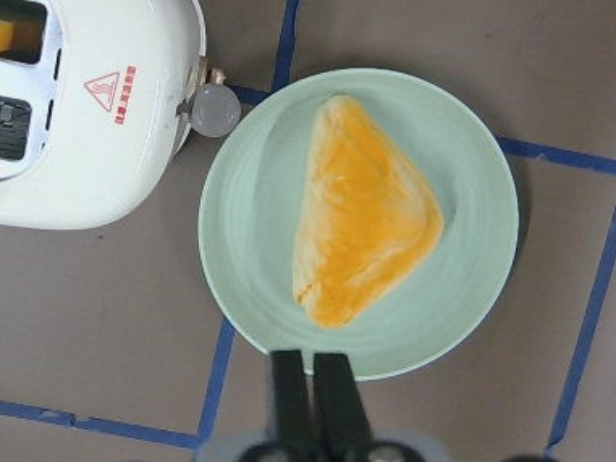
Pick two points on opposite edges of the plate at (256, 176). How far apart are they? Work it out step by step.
True size: about 19.9 cm
Edge pixels: (209, 174), (509, 267)
Apparent size = sqrt((509 - 209)^2 + (267 - 174)^2) = 314 px
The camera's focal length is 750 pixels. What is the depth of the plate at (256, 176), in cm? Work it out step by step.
Distance from the camera = focal length * true size / apparent size = 750 * 19.9 / 314 = 47.5 cm
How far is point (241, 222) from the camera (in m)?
0.483
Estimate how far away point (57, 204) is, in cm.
32.4
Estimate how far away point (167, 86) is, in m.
0.319
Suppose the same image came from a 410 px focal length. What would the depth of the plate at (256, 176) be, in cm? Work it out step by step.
Distance from the camera = focal length * true size / apparent size = 410 * 19.9 / 314 = 26.0 cm
